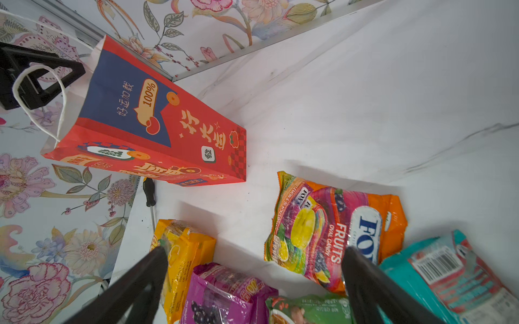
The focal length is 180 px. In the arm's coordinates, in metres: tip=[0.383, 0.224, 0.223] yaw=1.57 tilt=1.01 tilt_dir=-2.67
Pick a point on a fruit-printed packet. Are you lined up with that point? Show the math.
Fruit-printed packet: at (325, 218)
Spot straight below the gripper: (332, 241)
Error right in the image ≈ -0.004 m
Error up in the image ≈ 0.026 m
Image right, in the arm's axes = (cos(yaw), sin(yaw)) = (cos(1.57), sin(1.57)) = (0.001, 1.000)
Image up, in the arm's axes = (-sin(yaw), cos(yaw)) = (-1.000, 0.001)
Move = error right * image right + error up * image up = -0.004 * (0.001, 1.000) + 0.026 * (-1.000, 0.001) = (-0.026, -0.004) m
Target = tip + move = (0.383, 0.224) + (-0.026, -0.004) = (0.357, 0.220) m
Distance to move = sqrt((-0.026)^2 + (-0.004)^2) = 0.026 m
Lined up (within 0.02 m)? 0.026 >= 0.02, so no
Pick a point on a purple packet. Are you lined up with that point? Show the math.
Purple packet: at (228, 296)
Spot straight below the gripper: (332, 241)
Error right in the image ≈ -0.148 m
Error up in the image ≈ -0.069 m
Image right, in the arm's axes = (cos(yaw), sin(yaw)) = (cos(1.57), sin(1.57)) = (0.001, 1.000)
Image up, in the arm's axes = (-sin(yaw), cos(yaw)) = (-1.000, 0.001)
Move = error right * image right + error up * image up = -0.148 * (0.001, 1.000) + (-0.069) * (-1.000, 0.001) = (0.069, -0.148) m
Target = tip + move = (0.383, 0.224) + (0.069, -0.148) = (0.452, 0.076) m
Distance to move = sqrt(0.069^2 + (-0.148)^2) = 0.163 m
Lined up (within 0.02 m)? 0.163 >= 0.02, so no
